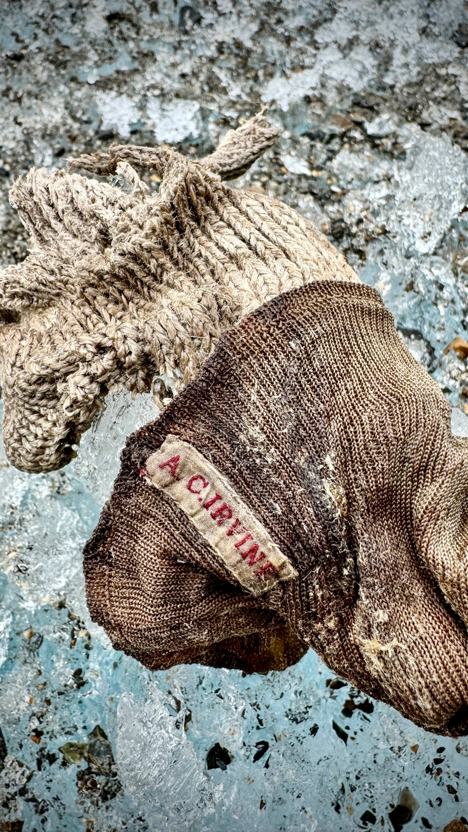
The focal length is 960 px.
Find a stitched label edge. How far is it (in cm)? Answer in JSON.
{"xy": [218, 514], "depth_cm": 28.3}
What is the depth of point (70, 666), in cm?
41.0
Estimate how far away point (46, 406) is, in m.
0.322
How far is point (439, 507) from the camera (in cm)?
28.5
